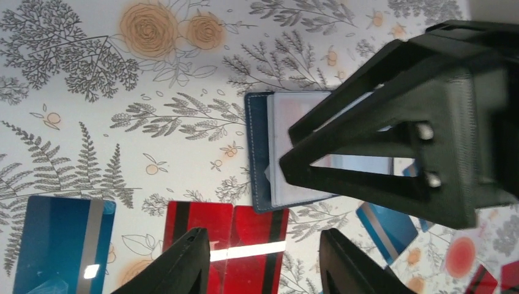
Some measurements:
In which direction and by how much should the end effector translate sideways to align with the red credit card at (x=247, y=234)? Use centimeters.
left: 1.5 cm

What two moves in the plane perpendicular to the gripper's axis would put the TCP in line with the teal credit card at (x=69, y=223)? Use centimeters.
left: 14.0 cm; down: 5.8 cm

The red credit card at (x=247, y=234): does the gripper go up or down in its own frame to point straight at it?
down

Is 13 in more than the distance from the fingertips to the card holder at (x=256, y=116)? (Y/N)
Y

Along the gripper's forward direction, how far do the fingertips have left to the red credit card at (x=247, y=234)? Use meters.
0.108 m

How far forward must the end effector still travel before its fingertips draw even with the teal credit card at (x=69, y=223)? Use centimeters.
7.3 cm

